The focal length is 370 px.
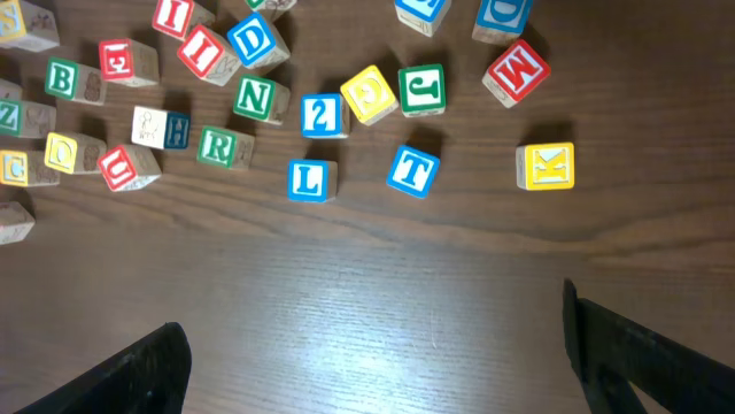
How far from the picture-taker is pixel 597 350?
3.21 inches

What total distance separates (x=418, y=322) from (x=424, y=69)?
7.76 inches

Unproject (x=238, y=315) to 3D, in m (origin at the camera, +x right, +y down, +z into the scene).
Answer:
(-0.114, 0.100, 0.337)

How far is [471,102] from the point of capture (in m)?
0.282

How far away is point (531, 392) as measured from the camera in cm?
29.7

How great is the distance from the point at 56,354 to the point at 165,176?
0.231m

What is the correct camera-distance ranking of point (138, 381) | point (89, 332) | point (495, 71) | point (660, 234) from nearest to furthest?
1. point (138, 381)
2. point (495, 71)
3. point (660, 234)
4. point (89, 332)

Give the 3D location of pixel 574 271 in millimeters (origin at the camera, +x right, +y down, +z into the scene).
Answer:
(161, 51, 282)

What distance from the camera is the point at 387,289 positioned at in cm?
30.9

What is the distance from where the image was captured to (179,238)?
0.339 metres

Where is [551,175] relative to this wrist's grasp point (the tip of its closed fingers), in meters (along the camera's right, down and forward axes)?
(0.126, -0.055, 0.154)

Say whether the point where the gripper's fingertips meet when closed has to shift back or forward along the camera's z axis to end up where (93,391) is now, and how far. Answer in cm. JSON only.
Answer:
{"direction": "back", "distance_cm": 3.0}

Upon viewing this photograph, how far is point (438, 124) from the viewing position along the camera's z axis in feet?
0.944

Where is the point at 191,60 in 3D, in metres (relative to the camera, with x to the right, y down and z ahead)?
(-0.133, -0.111, 0.285)

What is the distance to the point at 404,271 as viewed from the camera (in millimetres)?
305

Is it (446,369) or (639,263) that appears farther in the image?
(446,369)

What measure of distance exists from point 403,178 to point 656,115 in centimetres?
18.4

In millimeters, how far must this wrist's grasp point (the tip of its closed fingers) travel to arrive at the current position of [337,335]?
241

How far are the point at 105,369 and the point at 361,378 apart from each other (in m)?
0.282

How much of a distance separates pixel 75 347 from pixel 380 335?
1.035 feet

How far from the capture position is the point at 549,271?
28.5 cm

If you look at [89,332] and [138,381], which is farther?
[89,332]

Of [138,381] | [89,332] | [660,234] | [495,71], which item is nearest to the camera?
[138,381]

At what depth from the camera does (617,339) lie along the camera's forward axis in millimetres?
75

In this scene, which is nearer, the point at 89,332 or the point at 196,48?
the point at 196,48

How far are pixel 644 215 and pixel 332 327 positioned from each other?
0.844 feet

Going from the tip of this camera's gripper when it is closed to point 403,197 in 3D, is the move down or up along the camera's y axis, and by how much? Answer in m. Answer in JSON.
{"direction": "up", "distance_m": 0.041}
